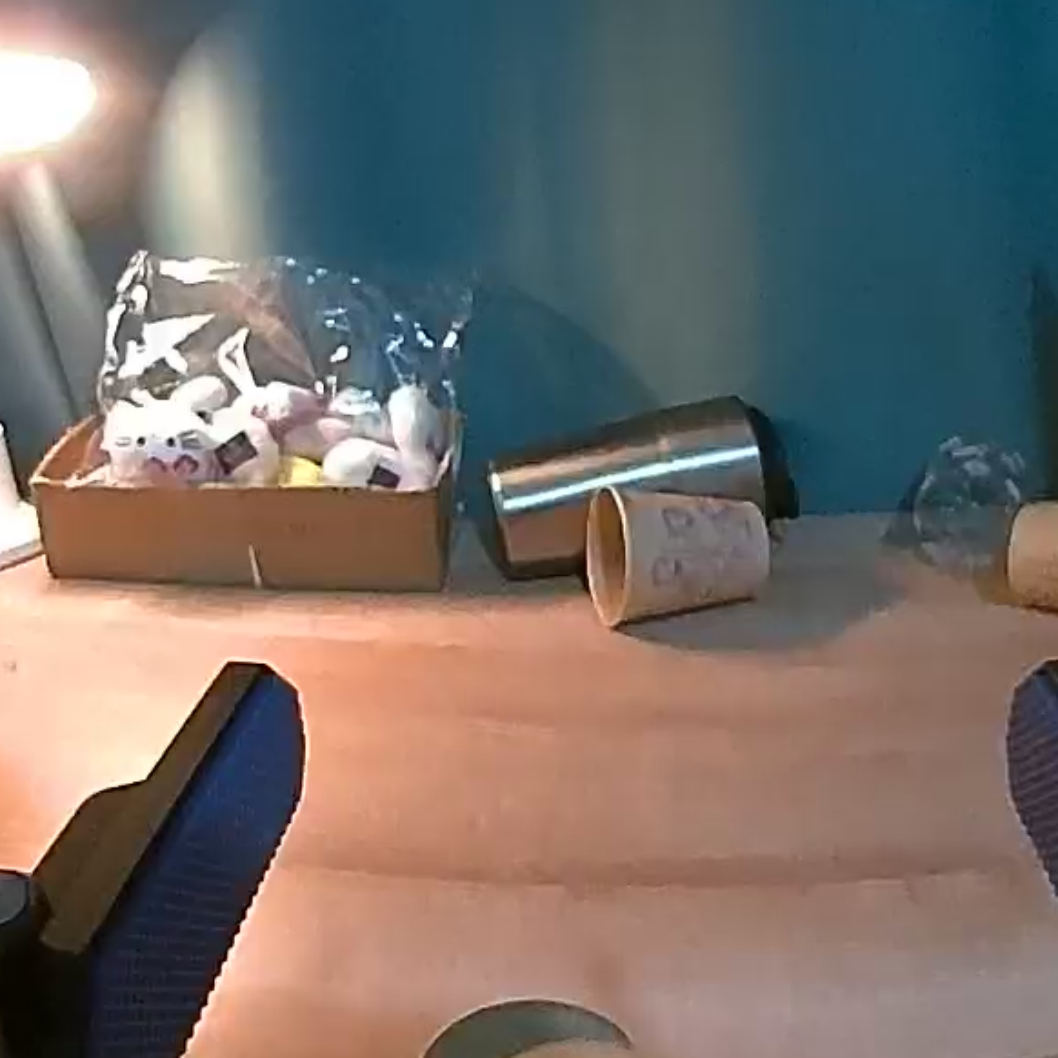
How long is it, the paper cup at (666, 555)?
[a] 100 millimetres
[b] 150 millimetres
[c] 66 millimetres
=> a
Not the length, the width: how wide is the paper cup at (666, 555)?
[a] 61 millimetres
[b] 95 millimetres
=> a
In this picture, how far from the camera is the paper cup at (666, 555)?
[a] 1048 millimetres
[b] 567 millimetres
=> b
